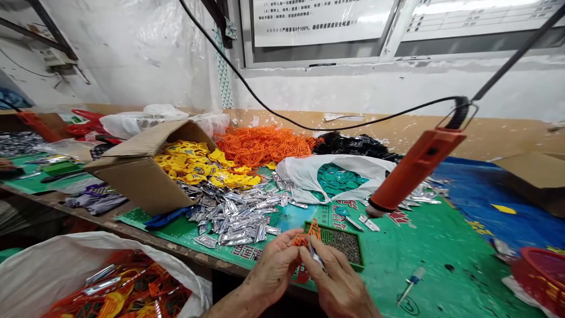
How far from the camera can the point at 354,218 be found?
426 millimetres

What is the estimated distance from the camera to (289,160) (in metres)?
0.619

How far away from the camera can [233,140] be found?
0.701m

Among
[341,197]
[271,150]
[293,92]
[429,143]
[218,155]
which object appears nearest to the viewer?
[429,143]

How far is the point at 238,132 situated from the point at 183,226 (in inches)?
25.19

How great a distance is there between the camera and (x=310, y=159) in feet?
1.880

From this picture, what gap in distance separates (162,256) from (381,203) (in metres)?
0.473

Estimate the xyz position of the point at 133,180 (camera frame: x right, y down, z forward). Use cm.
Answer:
(-35.2, 6.5, 34.4)

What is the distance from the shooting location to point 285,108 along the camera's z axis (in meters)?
0.891

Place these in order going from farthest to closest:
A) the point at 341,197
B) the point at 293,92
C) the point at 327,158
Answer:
the point at 293,92 > the point at 327,158 > the point at 341,197

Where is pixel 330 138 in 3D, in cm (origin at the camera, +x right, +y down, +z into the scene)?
(31.1, -17.0, 79.9)

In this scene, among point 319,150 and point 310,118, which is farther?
point 310,118

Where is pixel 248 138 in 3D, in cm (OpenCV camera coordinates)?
(-15.5, -16.3, 77.8)

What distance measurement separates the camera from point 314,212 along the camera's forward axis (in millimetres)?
453

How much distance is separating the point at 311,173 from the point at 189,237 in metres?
0.447

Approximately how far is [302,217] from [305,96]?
2.703 ft

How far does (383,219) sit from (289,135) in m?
0.593

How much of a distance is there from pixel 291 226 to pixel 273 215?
64mm

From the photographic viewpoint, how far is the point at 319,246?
22.8 cm

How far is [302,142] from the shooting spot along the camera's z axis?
718 mm

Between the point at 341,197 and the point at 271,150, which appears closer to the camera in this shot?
the point at 341,197

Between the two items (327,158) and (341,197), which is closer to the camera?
(341,197)

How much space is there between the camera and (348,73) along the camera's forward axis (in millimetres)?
683
